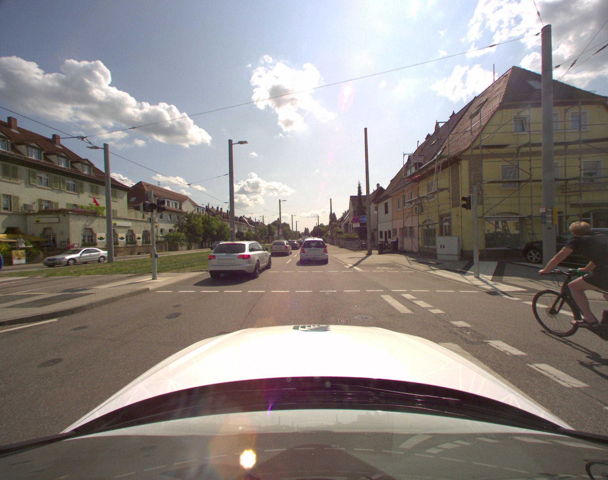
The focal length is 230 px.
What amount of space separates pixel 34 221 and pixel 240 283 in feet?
101

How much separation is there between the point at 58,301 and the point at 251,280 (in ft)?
16.2

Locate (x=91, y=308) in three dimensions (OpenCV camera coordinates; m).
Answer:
(-4.87, 1.55, 5.11)

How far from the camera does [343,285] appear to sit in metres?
7.48

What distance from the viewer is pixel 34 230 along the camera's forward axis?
77.9 ft

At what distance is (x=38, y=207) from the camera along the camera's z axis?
2476cm

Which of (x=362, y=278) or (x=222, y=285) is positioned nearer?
(x=222, y=285)

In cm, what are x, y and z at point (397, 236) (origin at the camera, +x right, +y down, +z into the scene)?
(951, -24, 2413)

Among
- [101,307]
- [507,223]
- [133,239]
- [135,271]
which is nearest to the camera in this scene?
[101,307]

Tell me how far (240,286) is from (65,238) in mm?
28234

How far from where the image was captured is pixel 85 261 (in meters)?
19.5

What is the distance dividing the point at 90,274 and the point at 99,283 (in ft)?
13.3

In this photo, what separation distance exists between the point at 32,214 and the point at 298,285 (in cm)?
3297

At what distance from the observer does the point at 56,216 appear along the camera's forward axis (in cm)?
2370

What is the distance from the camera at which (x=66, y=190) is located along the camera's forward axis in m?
27.6

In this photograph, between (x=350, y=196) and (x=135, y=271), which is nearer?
(x=135, y=271)

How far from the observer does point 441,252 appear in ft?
44.3

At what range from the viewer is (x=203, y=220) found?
56.4 meters

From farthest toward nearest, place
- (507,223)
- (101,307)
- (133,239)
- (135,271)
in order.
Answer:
(133,239) → (507,223) → (135,271) → (101,307)

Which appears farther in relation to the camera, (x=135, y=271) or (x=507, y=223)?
(x=507, y=223)

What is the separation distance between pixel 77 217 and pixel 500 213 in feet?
125

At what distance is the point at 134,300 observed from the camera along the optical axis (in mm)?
6010

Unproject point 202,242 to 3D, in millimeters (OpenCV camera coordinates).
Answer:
(-24191, 974, 52184)
